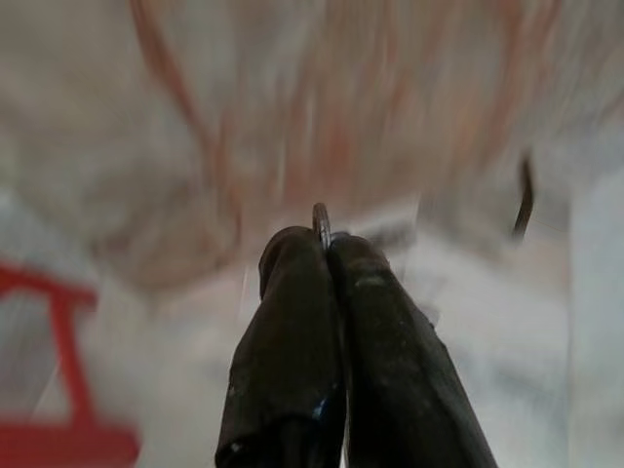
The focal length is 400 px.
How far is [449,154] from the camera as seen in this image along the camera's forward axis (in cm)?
54.7

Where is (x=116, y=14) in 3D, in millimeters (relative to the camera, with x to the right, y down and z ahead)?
(-108, -120, 219)

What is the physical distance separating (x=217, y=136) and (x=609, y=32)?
46.5cm

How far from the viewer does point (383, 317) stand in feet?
0.202

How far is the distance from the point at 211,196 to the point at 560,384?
0.659 meters

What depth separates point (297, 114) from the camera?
35.1 centimetres

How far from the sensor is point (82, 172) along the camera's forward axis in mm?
308

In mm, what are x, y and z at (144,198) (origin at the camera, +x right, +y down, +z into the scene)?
(-153, -28, 365)

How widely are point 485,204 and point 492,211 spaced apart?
0.069ft

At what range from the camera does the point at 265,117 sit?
0.336 meters

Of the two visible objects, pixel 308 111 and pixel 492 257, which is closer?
pixel 308 111

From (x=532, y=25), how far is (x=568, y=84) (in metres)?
0.185

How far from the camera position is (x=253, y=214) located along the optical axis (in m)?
0.472

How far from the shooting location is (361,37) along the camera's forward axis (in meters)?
0.305

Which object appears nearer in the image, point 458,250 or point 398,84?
point 398,84

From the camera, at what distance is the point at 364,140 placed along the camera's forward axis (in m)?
0.430

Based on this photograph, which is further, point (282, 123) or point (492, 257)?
point (492, 257)
